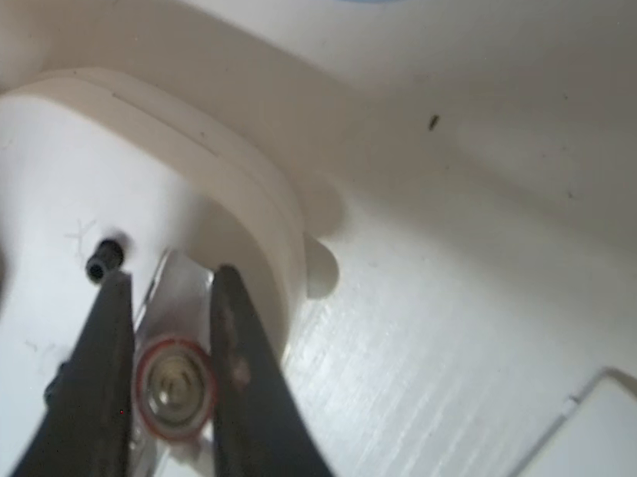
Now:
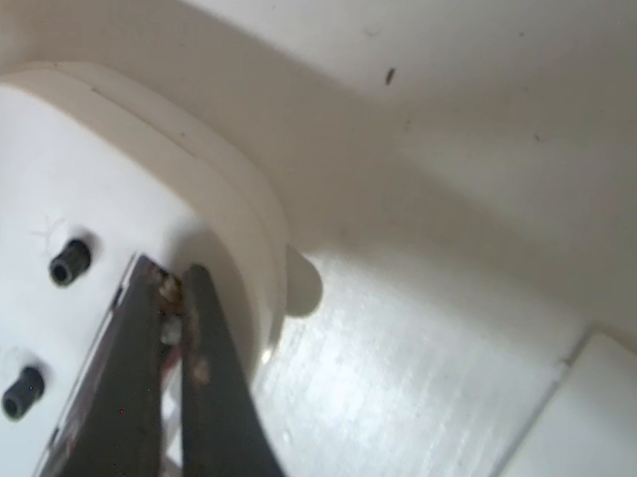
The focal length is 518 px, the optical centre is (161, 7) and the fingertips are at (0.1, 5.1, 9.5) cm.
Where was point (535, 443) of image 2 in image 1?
[537, 469]
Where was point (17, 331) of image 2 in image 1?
[53, 329]
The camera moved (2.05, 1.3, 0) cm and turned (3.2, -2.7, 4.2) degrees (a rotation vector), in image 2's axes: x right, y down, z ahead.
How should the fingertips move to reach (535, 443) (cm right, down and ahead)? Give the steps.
In image 1: (537, 469)
Lens distortion: small
Without the rotation = (537, 469) rotated by (-3.2, 2.7, -4.2) degrees = (635, 511)
Parallax in x = 635 - 535 = 100 px
Pixels from centre = 635 - 161 = 474 px
Depth = (focal length * move right - pixels from centre * move ahead) / parallax = (518 * 2.05 - 474 * 0) / 100 = (1061.9 - 0) / 100 = 1061.9 / 100 = 10.6 cm
Right of the camera ~ 7.7 cm
Down from the camera ~ 8.4 cm
Offset = (right, down, depth) - fingertips = (7.7, 8.4, 10.6) - (0.1, 5.1, 9.5) = (7.6, 3.3, 1.1) cm
Is that point where the fingertips would close? no
